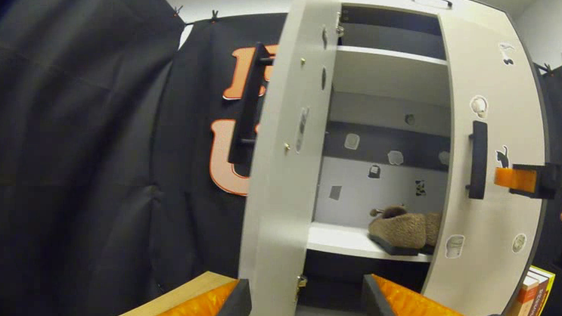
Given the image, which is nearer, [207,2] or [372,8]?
[372,8]

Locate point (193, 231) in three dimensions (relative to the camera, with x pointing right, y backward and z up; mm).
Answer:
(-444, -1099, -406)

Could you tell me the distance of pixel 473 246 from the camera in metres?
0.32

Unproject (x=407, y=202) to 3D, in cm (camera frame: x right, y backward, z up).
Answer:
(38.5, -65.8, -15.4)

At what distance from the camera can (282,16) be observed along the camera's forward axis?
113.7cm

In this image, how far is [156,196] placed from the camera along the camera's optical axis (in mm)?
977

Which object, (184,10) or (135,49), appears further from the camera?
(184,10)

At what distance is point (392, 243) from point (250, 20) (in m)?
1.39

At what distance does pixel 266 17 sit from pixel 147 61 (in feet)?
2.27

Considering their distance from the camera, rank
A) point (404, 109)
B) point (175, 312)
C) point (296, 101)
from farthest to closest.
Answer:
point (404, 109) > point (296, 101) > point (175, 312)

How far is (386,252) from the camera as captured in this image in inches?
16.50

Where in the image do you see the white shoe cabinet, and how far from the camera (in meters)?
(389, 77), 0.567 meters

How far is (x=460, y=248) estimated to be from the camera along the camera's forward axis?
12.94 inches

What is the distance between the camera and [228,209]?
3.414ft

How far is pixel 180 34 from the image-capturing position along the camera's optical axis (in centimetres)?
115.2

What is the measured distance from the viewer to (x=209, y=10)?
1267 mm

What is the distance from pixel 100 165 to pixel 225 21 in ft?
3.65

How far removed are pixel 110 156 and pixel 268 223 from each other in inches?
34.29
